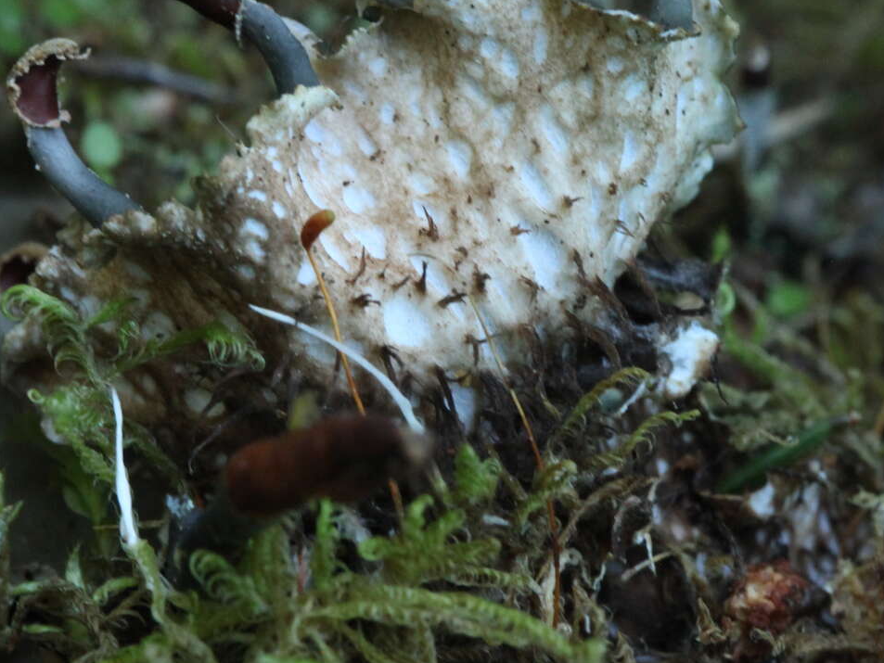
[INFO] the white rhizine at (350,356) z distance from camera: 12.4 cm.
[INFO] the white rhizine at (350,356) tip-to-tip length: 1.3 cm.
